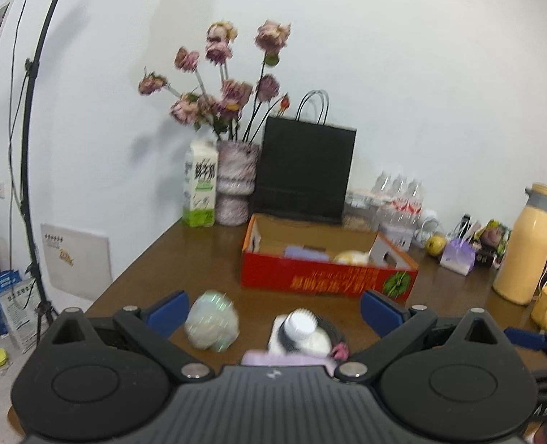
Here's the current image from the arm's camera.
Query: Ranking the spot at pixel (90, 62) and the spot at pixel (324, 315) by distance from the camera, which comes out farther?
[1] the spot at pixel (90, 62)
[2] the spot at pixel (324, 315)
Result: 1
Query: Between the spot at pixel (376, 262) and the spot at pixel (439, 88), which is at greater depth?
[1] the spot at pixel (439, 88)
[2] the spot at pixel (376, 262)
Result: 1
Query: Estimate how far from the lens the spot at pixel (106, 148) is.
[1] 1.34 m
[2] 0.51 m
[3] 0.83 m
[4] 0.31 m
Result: 3
